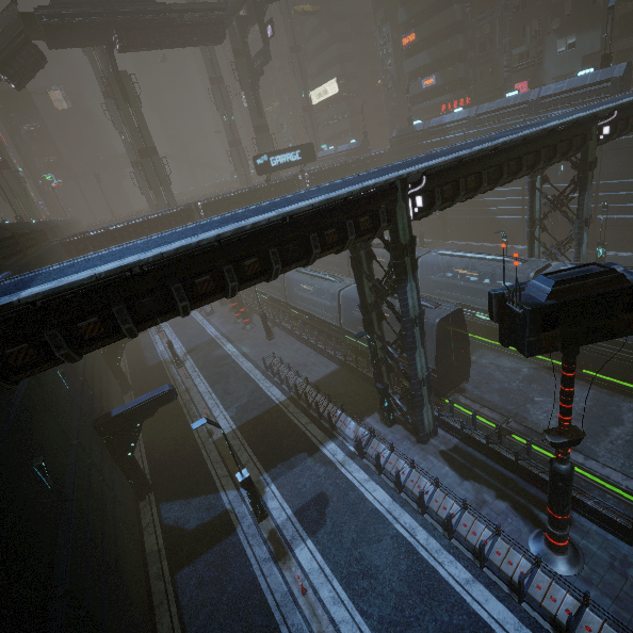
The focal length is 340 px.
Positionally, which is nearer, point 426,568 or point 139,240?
point 139,240

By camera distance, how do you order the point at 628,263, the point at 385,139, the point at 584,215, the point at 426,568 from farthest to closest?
the point at 385,139, the point at 628,263, the point at 584,215, the point at 426,568

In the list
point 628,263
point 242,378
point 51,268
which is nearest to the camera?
point 51,268

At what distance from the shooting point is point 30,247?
21134 millimetres

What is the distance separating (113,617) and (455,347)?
660 inches

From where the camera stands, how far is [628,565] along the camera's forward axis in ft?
35.0

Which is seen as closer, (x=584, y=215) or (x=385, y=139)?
(x=584, y=215)

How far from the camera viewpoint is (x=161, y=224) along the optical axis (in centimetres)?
3426

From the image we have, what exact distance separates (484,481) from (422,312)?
7.18 meters

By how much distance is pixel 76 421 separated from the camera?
13586mm

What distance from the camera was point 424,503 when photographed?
13.1 meters

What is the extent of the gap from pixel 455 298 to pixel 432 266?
3.35m

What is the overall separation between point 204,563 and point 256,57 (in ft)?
165

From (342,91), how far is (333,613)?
73.3 metres

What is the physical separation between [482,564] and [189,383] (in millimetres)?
21432

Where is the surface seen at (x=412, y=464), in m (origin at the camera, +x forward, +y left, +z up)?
(14.19, -3.92, -6.01)

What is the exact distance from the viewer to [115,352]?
25.5m

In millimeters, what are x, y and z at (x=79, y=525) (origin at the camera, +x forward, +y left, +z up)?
(9467, 6618, -5821)

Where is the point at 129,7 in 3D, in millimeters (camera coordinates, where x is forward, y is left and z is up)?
(31847, 18127, 29888)

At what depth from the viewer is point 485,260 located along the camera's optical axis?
75.7 ft

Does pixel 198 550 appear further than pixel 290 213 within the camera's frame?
Yes

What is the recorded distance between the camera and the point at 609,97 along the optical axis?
79.3 feet

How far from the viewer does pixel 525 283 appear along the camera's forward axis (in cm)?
801
